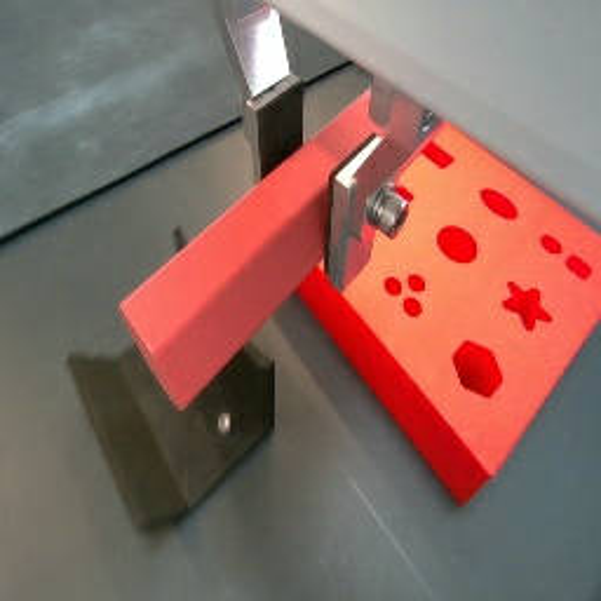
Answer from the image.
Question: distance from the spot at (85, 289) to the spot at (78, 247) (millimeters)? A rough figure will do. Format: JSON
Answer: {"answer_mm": 47}

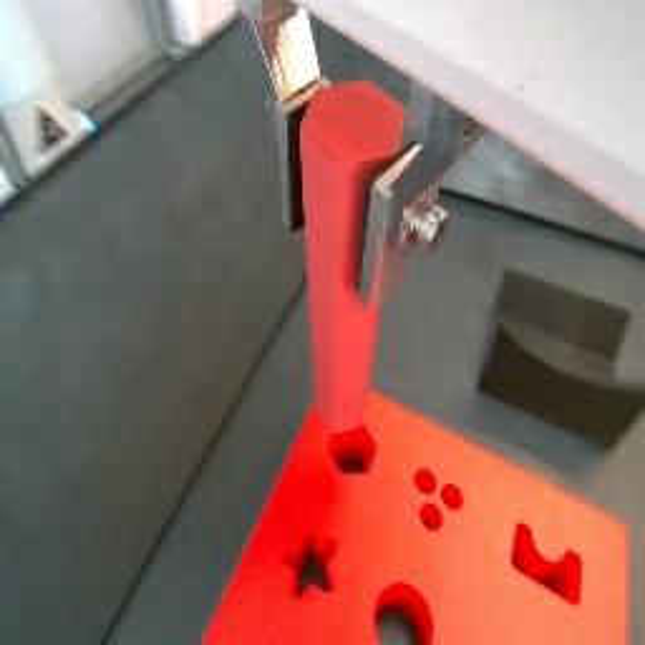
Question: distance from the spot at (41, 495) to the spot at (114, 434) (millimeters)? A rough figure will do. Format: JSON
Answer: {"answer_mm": 55}

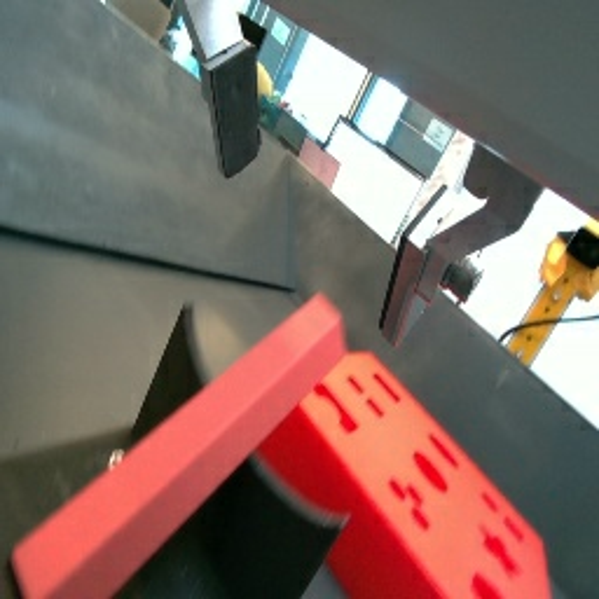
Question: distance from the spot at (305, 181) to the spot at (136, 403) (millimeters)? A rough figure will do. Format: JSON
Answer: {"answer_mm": 504}

